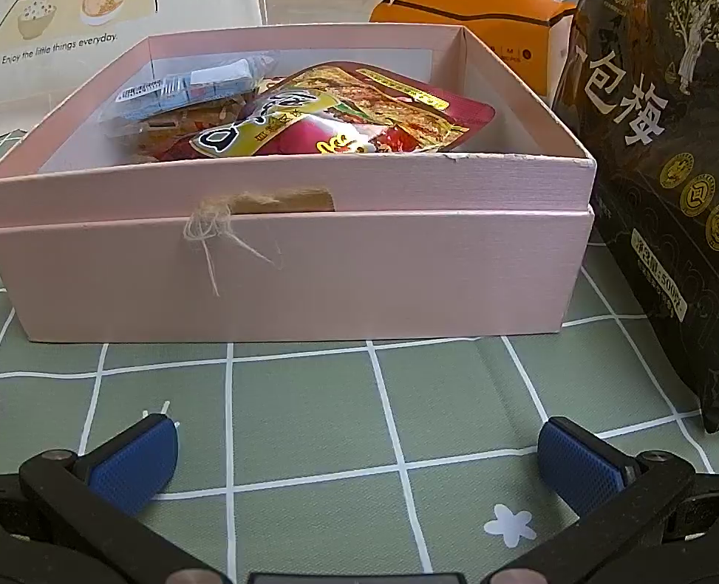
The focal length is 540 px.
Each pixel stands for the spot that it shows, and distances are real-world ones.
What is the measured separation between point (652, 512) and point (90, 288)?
17.1 cm

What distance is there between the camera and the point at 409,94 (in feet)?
0.816

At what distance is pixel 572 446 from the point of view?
0.109 meters

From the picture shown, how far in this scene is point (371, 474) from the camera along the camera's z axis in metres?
0.147

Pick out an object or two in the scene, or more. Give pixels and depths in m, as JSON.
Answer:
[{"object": "orange tissue box", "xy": [469, 15], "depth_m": 0.334}, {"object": "green checked tablecloth", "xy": [307, 406], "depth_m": 0.166}, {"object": "pink box", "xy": [292, 266], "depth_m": 0.168}]

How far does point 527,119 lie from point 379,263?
9.2cm

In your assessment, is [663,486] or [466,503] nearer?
[663,486]

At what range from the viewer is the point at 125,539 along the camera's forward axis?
6.4 centimetres

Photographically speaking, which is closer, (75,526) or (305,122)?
(75,526)

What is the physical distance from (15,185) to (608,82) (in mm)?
256

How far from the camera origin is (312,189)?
154 mm

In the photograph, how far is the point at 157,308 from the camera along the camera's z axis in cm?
17.6

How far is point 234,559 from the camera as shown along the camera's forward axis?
0.125 meters

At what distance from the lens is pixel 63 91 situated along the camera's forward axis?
364 millimetres

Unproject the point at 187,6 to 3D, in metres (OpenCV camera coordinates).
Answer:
(-0.125, -0.209, 0.350)

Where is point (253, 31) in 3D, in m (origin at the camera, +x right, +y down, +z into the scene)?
(-0.063, -0.155, 0.298)

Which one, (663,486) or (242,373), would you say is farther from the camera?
(242,373)

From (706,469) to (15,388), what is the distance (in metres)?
0.233
